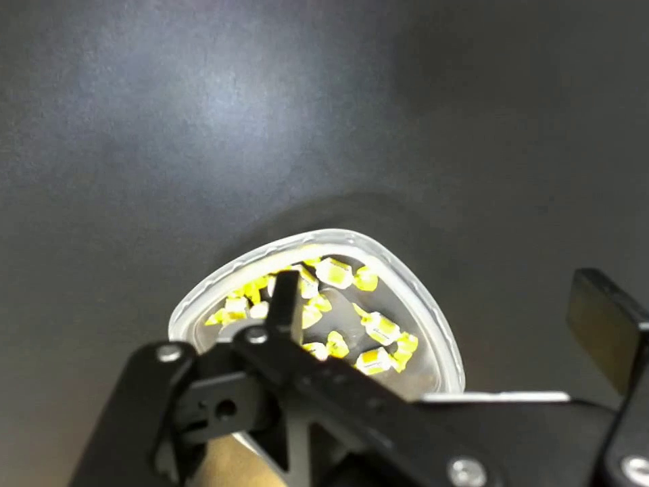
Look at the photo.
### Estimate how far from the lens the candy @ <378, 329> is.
Estimated at 0.347 metres.

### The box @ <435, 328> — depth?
0.347 metres, roughly.

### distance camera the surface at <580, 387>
About 0.375 metres.

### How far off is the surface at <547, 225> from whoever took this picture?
Estimated at 0.322 metres.

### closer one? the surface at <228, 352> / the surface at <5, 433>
The surface at <228, 352> is the nearer one.

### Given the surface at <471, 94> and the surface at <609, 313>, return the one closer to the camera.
The nearer one is the surface at <609, 313>.

